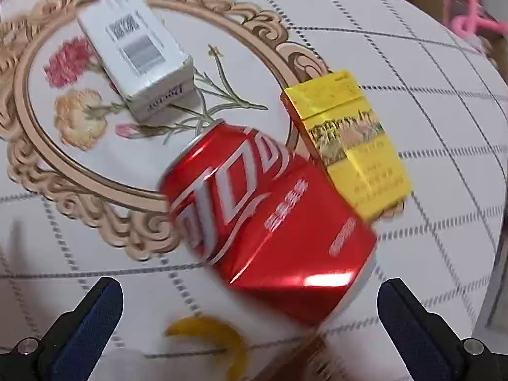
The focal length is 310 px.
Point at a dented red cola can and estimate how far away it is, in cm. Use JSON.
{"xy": [272, 223], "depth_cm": 14.3}
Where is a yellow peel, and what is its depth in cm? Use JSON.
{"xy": [217, 340], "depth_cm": 17.3}
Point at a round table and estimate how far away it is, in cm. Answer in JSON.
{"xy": [426, 54], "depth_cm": 23.0}
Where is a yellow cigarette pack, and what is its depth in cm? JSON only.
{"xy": [352, 143], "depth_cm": 19.2}
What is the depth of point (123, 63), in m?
0.166
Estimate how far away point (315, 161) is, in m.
0.196
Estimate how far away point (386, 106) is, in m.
0.214
